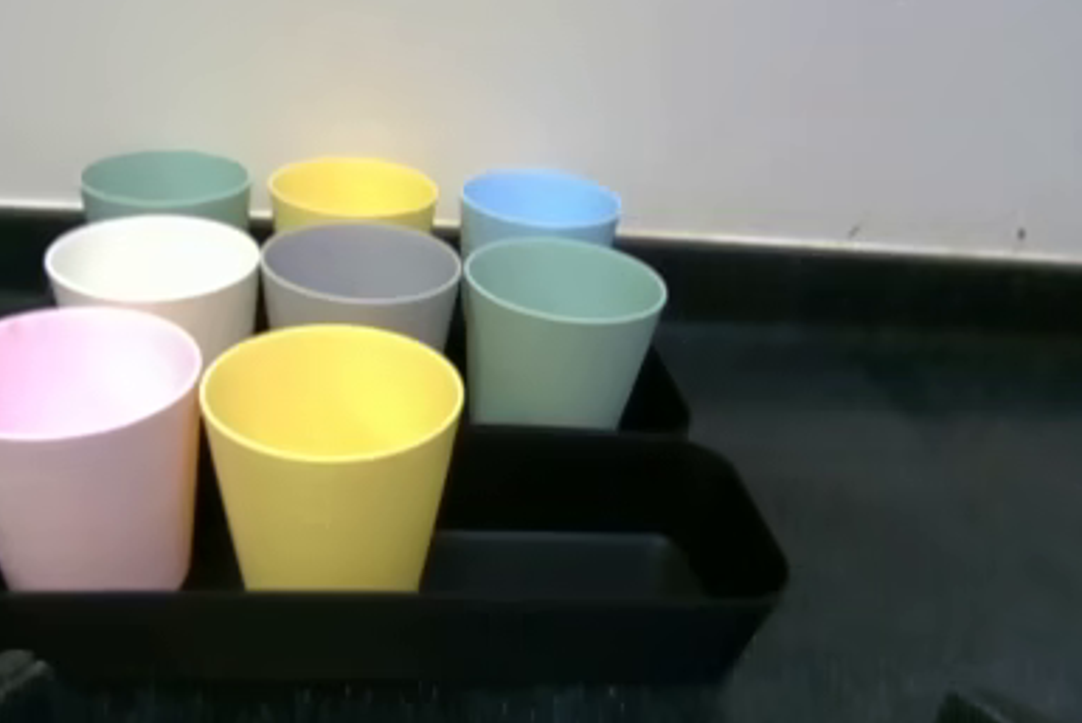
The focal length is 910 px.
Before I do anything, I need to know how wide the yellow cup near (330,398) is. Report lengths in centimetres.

6.3 cm

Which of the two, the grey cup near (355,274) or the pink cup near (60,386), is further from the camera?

the grey cup

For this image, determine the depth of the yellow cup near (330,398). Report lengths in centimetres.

29.5 cm

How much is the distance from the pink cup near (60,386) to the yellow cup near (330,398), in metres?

0.084 m

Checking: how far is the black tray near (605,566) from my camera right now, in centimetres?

33.5 cm

